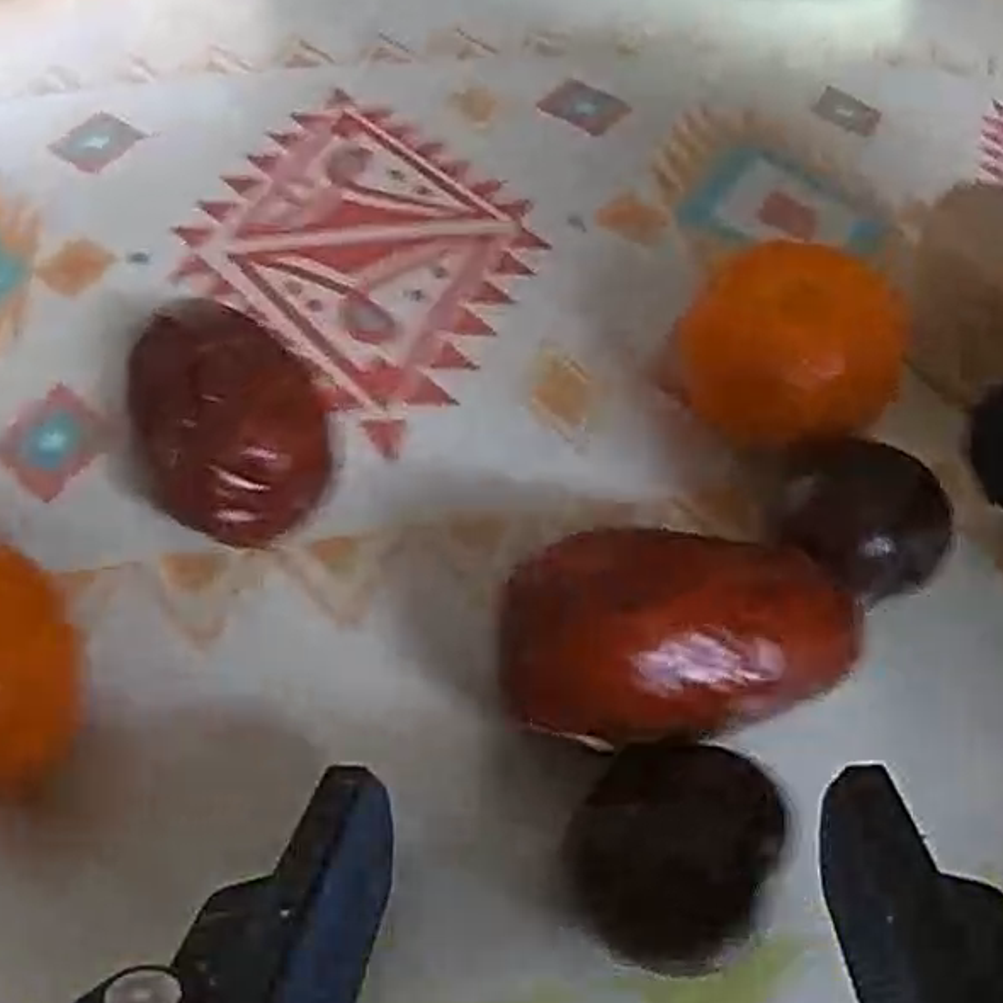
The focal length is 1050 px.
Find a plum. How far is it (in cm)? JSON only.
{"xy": [674, 852], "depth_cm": 11.2}
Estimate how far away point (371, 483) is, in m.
0.157
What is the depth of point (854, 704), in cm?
14.8
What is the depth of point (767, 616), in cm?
12.0
